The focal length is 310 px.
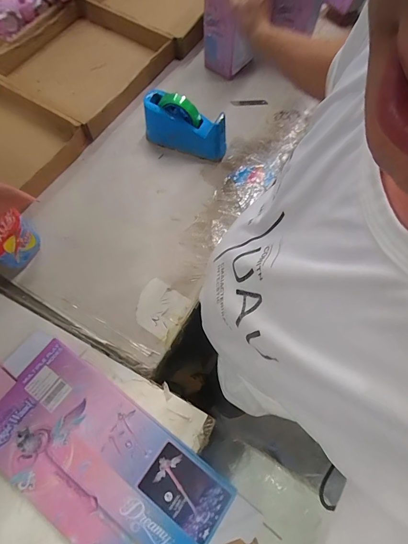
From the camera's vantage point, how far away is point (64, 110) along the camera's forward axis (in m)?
0.907

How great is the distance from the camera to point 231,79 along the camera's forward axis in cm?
88.8

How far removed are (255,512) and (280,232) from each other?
1.513 ft

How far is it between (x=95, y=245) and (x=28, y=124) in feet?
1.471

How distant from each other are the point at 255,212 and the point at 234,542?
503mm

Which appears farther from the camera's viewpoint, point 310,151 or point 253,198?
point 253,198

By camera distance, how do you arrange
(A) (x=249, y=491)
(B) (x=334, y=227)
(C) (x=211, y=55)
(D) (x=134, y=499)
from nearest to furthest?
(B) (x=334, y=227) < (D) (x=134, y=499) < (A) (x=249, y=491) < (C) (x=211, y=55)

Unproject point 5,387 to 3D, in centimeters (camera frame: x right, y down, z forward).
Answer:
(-35.7, 20.8, 56.0)

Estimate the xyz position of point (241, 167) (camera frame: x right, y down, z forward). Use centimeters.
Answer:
(9.3, -26.2, 77.8)

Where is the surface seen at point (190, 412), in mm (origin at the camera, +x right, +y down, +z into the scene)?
(-24, 250, 554)

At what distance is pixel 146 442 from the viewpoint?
0.527m

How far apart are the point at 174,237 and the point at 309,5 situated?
2.254 feet

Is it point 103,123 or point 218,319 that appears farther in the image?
point 103,123

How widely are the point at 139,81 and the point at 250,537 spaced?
100.2 cm

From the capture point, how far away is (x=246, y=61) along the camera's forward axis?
88.3 centimetres

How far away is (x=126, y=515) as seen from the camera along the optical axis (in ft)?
1.599

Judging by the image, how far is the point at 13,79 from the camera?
83.4cm

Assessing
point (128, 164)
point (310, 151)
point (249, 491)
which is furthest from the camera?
point (128, 164)

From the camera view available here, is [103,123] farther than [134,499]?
Yes

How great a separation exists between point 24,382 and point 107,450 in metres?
0.194

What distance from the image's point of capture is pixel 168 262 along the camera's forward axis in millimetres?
671

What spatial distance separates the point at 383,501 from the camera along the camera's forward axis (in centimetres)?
18.2

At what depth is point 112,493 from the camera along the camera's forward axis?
0.496 meters
